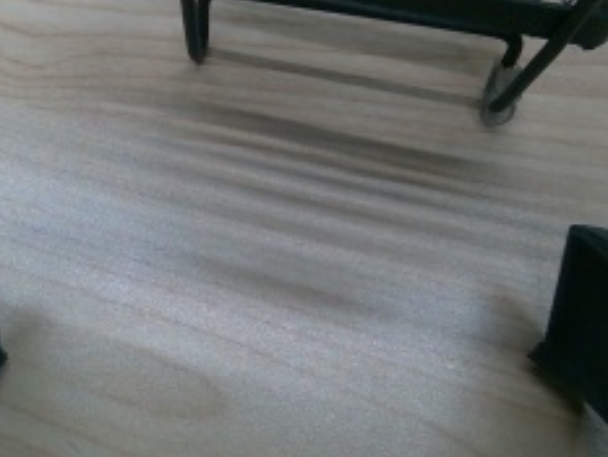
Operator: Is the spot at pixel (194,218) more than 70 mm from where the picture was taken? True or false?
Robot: True.
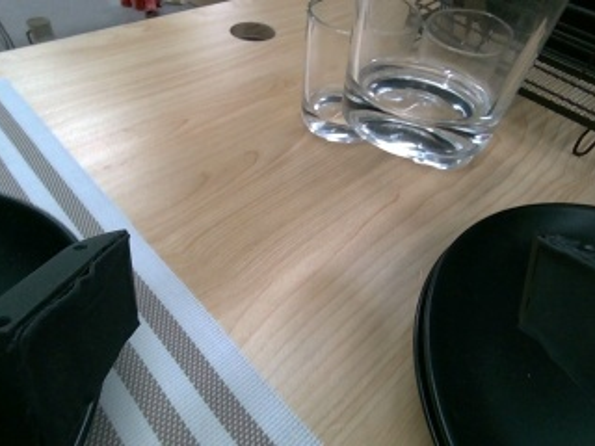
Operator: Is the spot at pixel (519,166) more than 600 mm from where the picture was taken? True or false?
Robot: False.
